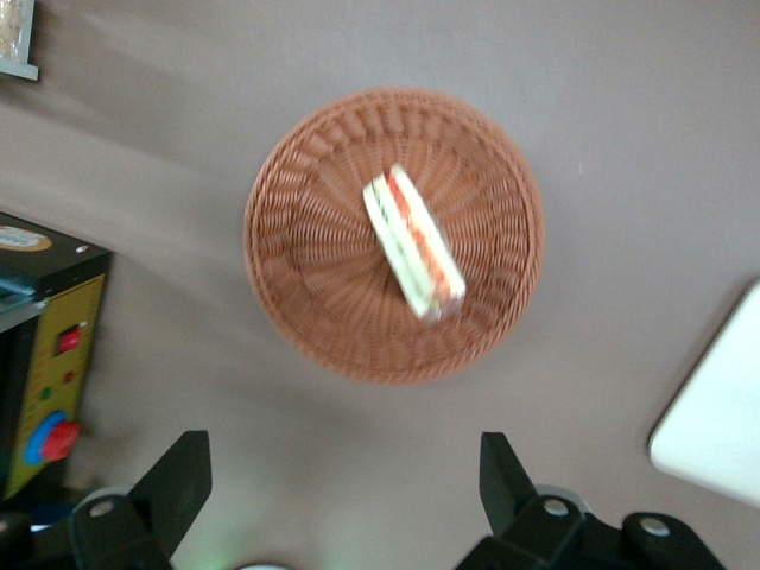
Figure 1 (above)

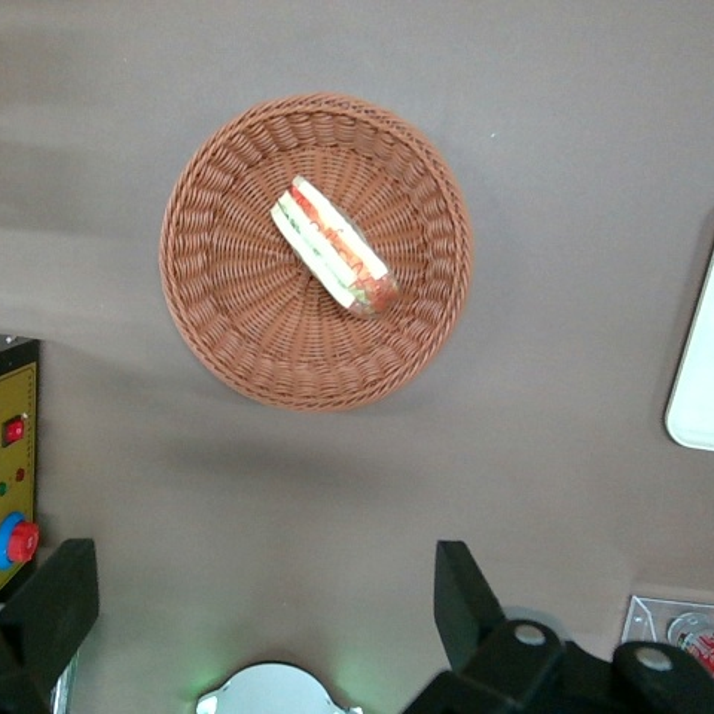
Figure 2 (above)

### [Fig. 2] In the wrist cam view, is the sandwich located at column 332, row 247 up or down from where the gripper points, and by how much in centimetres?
up by 9.6

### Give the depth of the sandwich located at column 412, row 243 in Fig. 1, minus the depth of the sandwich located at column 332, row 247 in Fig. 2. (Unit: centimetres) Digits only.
-8.6

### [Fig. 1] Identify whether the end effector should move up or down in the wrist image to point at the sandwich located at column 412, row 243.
up

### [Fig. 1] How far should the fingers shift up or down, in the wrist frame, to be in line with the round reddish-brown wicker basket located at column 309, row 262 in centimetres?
up by 2.8

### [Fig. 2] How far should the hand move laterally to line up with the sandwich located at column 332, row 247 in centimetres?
right by 3.0

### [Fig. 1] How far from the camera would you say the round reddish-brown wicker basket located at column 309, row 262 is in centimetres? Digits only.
49.5

